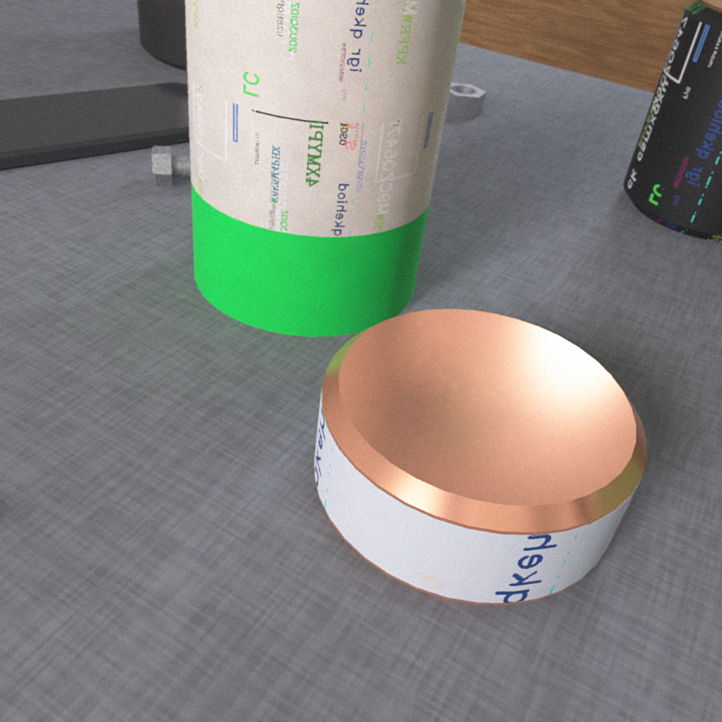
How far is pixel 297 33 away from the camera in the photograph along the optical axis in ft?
0.654

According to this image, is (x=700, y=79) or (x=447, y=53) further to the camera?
(x=700, y=79)

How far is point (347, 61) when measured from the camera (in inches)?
8.03

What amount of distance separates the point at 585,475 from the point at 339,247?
112mm

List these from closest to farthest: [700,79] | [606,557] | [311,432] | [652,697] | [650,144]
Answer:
[652,697] → [606,557] → [311,432] → [700,79] → [650,144]

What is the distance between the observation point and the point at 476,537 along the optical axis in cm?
16.1

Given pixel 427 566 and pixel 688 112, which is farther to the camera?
pixel 688 112

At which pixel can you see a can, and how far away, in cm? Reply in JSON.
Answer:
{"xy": [475, 455], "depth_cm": 17.1}

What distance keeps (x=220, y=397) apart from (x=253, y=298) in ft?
0.137

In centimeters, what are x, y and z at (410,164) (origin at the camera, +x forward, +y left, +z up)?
(23.5, -1.6, 6.3)

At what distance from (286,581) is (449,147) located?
30.8 cm

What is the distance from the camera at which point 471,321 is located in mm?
216

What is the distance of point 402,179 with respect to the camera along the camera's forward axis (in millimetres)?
236

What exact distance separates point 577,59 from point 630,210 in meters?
1.439

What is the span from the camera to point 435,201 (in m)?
0.362

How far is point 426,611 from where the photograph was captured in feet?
0.581

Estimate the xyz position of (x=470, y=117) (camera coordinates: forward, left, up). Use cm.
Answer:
(46.5, -6.9, 15.5)

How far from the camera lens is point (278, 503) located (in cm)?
19.8
